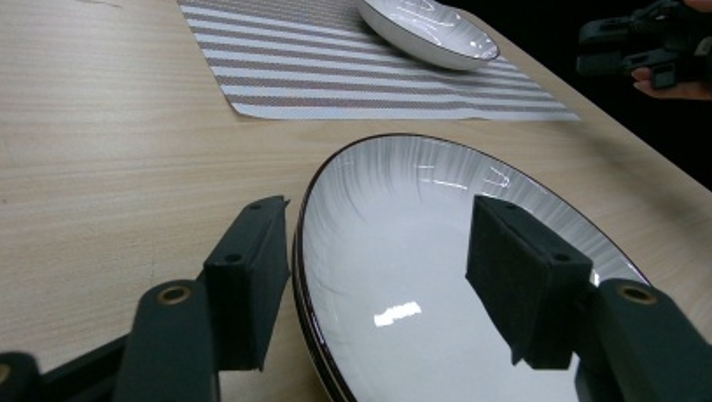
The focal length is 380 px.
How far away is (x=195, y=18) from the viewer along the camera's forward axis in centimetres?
29.0

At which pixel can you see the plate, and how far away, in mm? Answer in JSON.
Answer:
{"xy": [432, 243], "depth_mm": 211}

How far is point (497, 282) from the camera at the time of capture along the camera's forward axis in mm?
89

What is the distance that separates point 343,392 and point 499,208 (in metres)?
0.065

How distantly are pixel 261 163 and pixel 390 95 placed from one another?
6.22 inches

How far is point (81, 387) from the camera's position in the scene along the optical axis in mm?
58

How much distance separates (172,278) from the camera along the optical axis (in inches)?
5.72

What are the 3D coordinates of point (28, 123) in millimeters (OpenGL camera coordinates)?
(-148, 35, -168)

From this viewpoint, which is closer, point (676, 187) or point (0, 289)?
point (0, 289)

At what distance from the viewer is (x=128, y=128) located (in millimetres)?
188

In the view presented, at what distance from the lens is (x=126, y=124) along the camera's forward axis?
190mm

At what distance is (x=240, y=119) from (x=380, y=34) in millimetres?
220

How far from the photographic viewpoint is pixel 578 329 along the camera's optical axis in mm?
72

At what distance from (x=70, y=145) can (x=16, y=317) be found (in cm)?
8.3

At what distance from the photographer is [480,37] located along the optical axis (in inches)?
18.18

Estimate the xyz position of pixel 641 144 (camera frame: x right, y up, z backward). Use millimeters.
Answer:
(387, 77, -517)

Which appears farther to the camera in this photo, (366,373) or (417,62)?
(417,62)

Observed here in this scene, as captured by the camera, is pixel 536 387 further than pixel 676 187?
No
